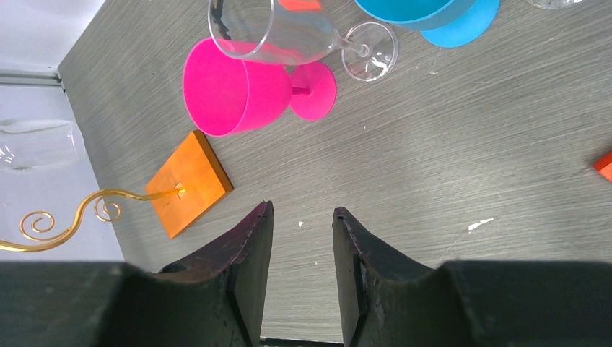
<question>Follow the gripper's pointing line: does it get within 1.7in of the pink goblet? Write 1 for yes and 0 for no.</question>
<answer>0</answer>
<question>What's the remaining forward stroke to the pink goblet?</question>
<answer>7in</answer>
